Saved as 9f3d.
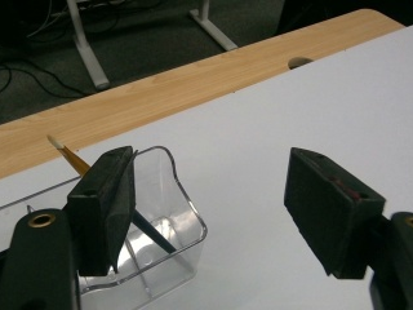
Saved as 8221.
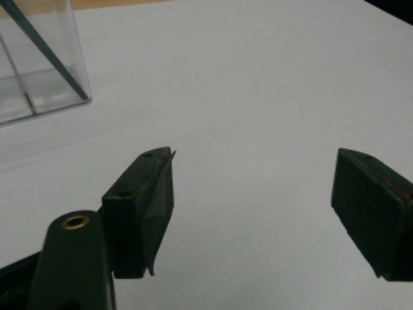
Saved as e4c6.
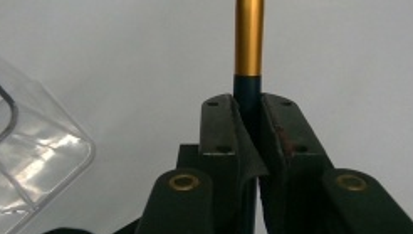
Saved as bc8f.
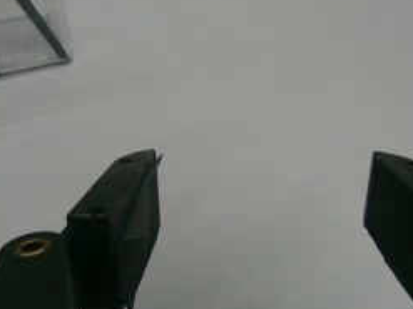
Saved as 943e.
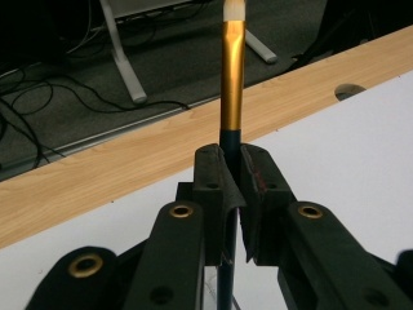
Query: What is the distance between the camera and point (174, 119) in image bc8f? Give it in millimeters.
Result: 206 mm
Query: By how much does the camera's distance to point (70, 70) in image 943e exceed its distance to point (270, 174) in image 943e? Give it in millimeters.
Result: 1478 mm
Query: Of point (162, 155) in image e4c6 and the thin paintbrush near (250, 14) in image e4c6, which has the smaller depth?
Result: The thin paintbrush near (250, 14) in image e4c6
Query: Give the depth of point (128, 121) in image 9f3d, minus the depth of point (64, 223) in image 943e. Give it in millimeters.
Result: 74 mm
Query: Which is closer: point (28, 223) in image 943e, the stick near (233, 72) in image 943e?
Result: The stick near (233, 72) in image 943e
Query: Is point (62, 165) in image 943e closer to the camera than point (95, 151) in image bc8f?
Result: No
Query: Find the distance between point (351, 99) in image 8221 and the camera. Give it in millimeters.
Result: 292 mm
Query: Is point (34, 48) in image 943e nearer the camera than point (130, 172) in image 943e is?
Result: No
